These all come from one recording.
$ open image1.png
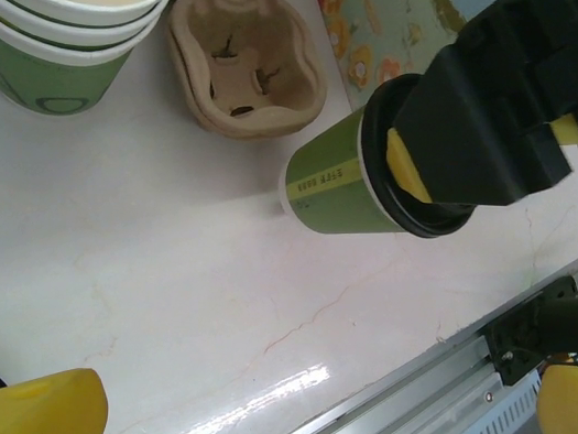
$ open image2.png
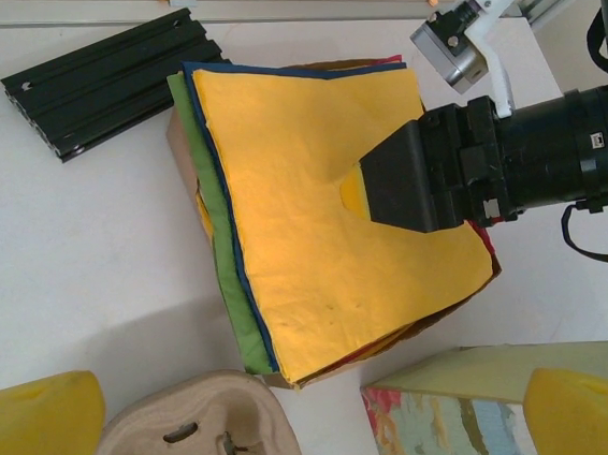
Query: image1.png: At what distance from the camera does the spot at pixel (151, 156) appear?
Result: 30.9 centimetres.
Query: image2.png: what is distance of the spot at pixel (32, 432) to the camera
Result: 7.2 centimetres.
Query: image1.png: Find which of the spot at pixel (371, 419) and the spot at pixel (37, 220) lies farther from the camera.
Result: The spot at pixel (371, 419).
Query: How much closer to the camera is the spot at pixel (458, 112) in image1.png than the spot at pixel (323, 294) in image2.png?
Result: 12.6 centimetres.
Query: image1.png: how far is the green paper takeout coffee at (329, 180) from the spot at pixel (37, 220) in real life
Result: 17.7 centimetres.
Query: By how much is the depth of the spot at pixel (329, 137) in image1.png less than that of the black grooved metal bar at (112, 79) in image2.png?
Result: 5.0 centimetres.
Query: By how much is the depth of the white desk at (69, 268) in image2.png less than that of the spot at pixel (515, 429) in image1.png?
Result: 17.6 centimetres.
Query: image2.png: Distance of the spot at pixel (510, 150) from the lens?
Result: 21.7 centimetres.
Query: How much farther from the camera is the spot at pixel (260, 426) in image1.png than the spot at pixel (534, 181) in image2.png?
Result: 9.5 centimetres.
